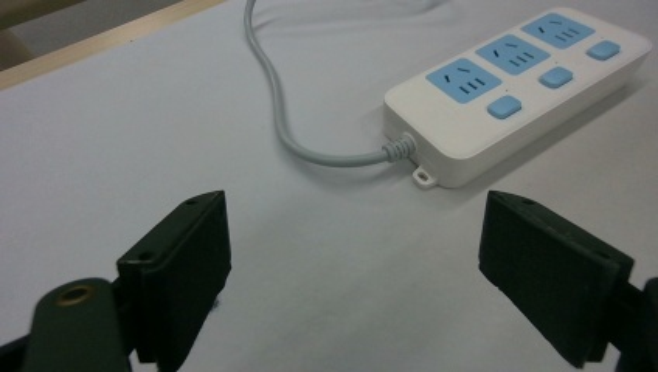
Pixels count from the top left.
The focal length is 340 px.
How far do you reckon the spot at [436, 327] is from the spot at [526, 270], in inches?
Straight line: 3.5 inches.
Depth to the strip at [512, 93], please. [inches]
7.9 inches or so.
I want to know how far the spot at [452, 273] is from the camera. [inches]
I'd estimate 6.7 inches.
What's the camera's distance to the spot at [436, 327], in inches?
The depth is 6.1 inches.
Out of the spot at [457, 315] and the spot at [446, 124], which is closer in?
It's the spot at [457, 315].
